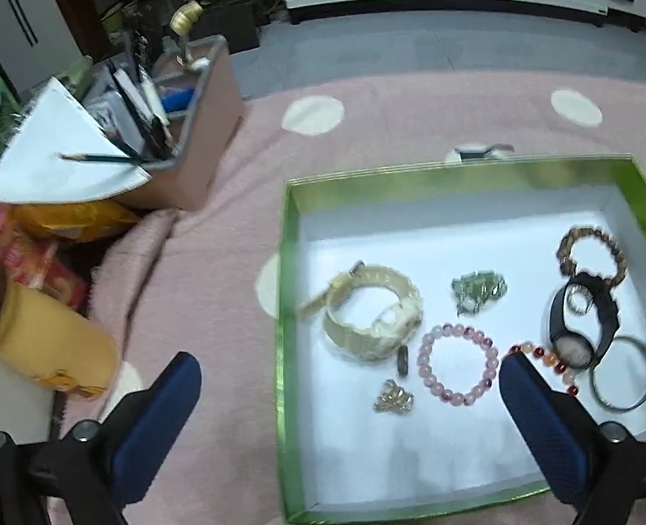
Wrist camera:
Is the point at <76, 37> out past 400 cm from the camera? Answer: no
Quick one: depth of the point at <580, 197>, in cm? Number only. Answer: 25.0
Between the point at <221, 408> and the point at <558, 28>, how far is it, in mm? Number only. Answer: 2013
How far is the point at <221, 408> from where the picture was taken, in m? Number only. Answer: 0.244
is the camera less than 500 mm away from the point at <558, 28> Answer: no
